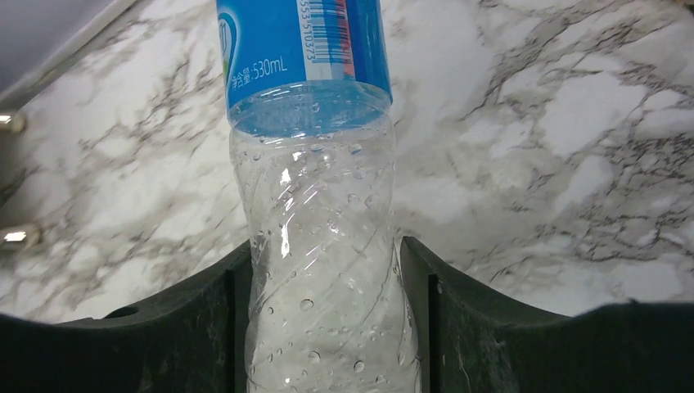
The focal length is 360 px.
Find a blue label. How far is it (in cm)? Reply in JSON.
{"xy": [292, 41], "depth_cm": 10.0}
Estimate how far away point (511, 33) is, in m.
0.23
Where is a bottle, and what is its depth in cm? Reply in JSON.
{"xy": [331, 335], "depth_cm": 9.8}
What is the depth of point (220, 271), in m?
0.10
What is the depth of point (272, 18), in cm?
10.0
